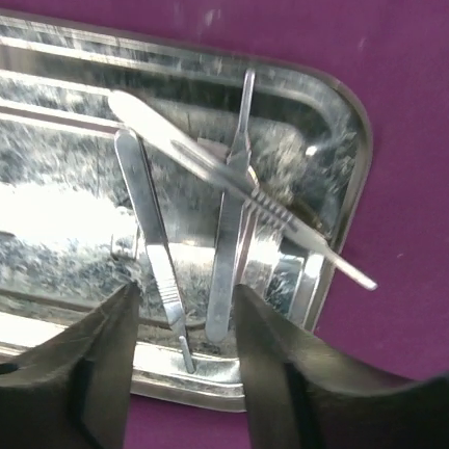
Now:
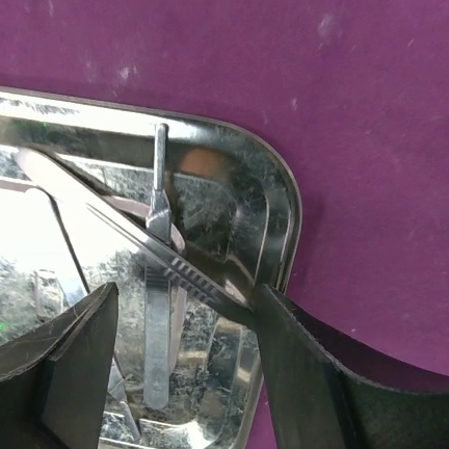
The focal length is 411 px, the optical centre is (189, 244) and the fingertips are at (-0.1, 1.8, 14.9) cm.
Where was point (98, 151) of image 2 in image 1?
[186, 95]
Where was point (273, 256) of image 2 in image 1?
[338, 195]
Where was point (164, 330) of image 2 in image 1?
[231, 265]
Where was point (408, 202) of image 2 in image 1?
out of view
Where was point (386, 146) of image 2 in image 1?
[439, 82]
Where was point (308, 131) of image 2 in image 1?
[371, 70]
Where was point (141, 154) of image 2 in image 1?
[226, 98]
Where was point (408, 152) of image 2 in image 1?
out of view
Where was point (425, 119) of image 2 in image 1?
out of view
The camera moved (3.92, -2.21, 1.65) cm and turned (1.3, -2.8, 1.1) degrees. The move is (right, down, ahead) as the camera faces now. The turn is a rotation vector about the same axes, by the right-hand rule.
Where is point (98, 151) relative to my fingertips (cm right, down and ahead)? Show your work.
In image 1: (186, 95)
Lens distortion: small
Corrected for the turn = (186, 95) rotated by (-1.3, 2.8, -1.1) degrees = (203, 105)
Disparity in x = 203 - 98 = 105 px
Pixels from centre = 203 - 189 = 14 px
Depth = (focal length * move right - pixels from centre * move ahead) / disparity = (411 * 3.92 - 14 * 1.65) / 105 = (1611.12 - 23.1) / 105 = 1588.02 / 105 = 15.1 cm
Right of the camera = (x - centre x) * depth / focal length = (98 - 189) * 15.1 / 411 = -3.3 cm
Down from the camera = (y - centre y) * depth / focal length = (151 - 244) * 15.1 / 411 = -3.4 cm
Offset = (right, down, depth) - fingertips = (-3.3, -3.4, 15.1) - (-0.1, 1.8, 14.9) = (-3.2, -5.2, 0.2) cm
Would closing now pinch that exact spot? no
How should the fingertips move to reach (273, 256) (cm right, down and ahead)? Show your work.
In image 1: (338, 195)
Lens distortion: small
Corrected for the turn = (338, 195) rotated by (-1.3, 2.8, -1.1) degrees = (360, 200)
Disparity in x = 360 - 273 = 87 px
Pixels from centre = 360 - 189 = 171 px
Depth = (focal length * move right - pixels from centre * move ahead) / disparity = (411 * 3.92 - 171 * 1.65) / 87 = (1611.12 - 282.15) / 87 = 1328.97 / 87 = 15.3 cm
Right of the camera = (x - centre x) * depth / focal length = (273 - 189) * 15.3 / 411 = 3.1 cm
Down from the camera = (y - centre y) * depth / focal length = (256 - 244) * 15.3 / 411 = 0.4 cm
Offset = (right, down, depth) - fingertips = (3.1, 0.4, 15.3) - (-0.1, 1.8, 14.9) = (3.2, -1.4, 0.4) cm
Would closing now pinch that exact spot? maybe
